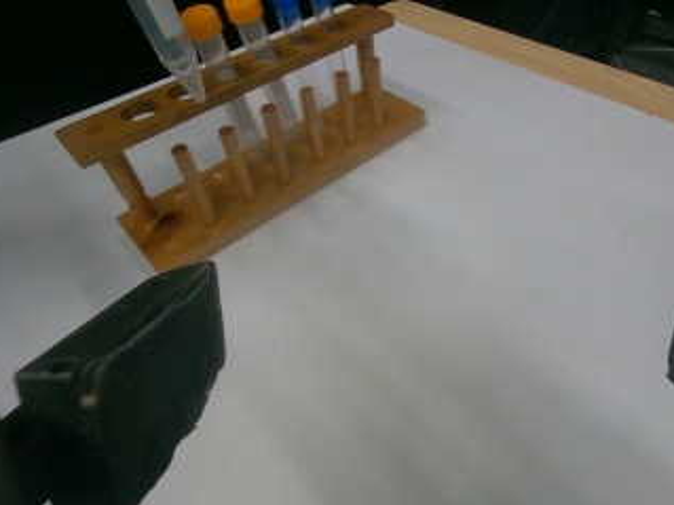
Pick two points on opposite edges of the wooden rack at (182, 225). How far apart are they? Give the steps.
Real size ≈ 20.0 cm
Opposite edges: (122, 197), (381, 88)
Size in pixels = √((381 - 122)² + (197 - 88)²) = 281 px
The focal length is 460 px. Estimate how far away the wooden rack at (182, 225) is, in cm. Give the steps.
Distance = focal length · real size / size in pixels = 460 · 20.0 / 281 = 32.7 cm
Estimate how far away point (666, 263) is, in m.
0.28
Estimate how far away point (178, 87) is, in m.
0.29
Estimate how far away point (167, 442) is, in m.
0.07
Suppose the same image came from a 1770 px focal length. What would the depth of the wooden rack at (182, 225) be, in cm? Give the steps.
Distance = focal length · real size / size in pixels = 1770 · 20.0 / 281 = 126.0 cm
